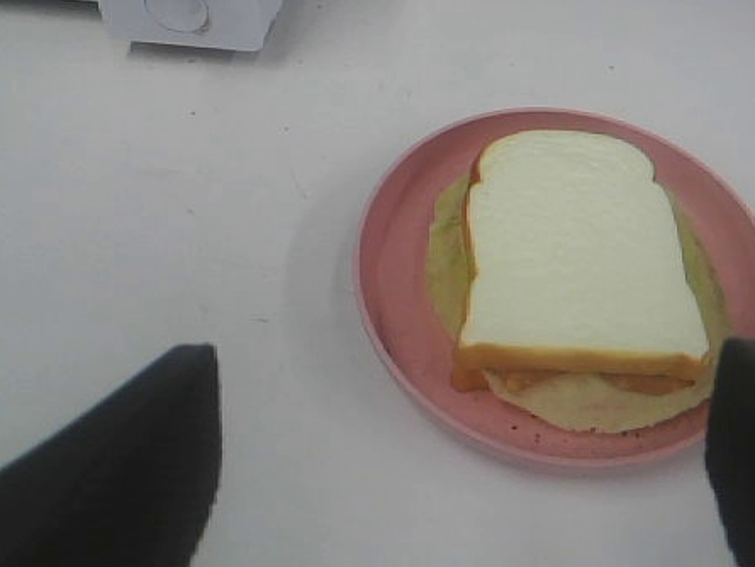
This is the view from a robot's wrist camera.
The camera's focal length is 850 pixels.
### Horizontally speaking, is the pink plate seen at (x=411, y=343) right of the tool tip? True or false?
False

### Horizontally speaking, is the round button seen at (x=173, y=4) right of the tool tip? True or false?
False

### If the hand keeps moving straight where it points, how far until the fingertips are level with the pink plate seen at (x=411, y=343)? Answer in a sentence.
The axial distance from the jaws to the pink plate seen at (x=411, y=343) is 255 mm.

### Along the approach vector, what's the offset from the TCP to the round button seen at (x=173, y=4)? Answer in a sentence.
Looking down the gripper's axis, the fingertips are behind the round button seen at (x=173, y=4) by 401 mm.

